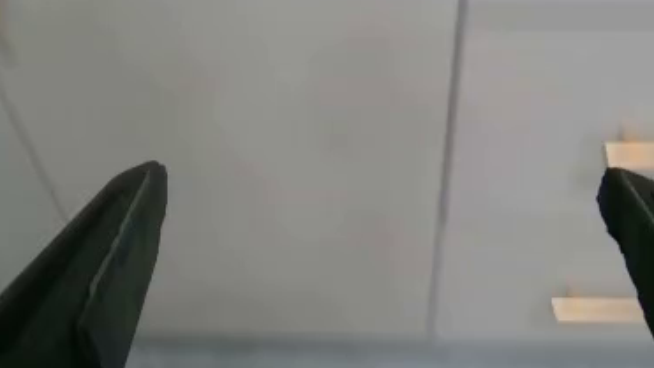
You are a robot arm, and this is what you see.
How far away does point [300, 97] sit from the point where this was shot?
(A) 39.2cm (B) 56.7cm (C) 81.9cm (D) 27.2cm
(B) 56.7cm
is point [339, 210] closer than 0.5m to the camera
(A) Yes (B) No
(B) No
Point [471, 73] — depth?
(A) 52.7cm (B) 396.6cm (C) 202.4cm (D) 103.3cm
(A) 52.7cm
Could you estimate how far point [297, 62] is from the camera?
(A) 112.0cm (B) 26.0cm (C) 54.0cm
(C) 54.0cm
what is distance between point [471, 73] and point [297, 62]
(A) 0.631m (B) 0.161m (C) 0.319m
(B) 0.161m
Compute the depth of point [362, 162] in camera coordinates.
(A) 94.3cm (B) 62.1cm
(B) 62.1cm
